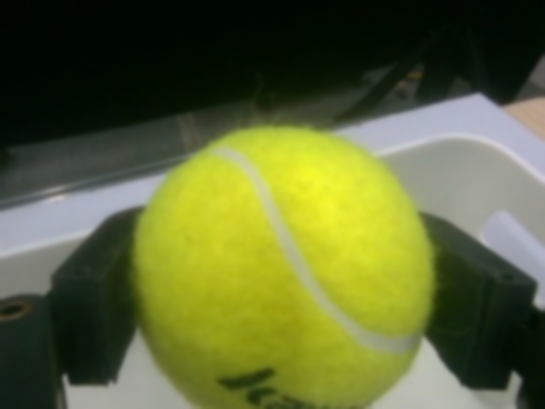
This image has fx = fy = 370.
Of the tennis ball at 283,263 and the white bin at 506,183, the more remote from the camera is the white bin.
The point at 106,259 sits 6.9 centimetres from the camera.
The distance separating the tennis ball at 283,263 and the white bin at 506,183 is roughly 13.5 centimetres.
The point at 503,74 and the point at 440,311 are 140.0 centimetres apart.
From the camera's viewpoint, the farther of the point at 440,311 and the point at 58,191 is the point at 58,191.
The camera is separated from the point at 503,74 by 122.7 centimetres.
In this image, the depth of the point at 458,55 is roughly 126.2 centimetres.
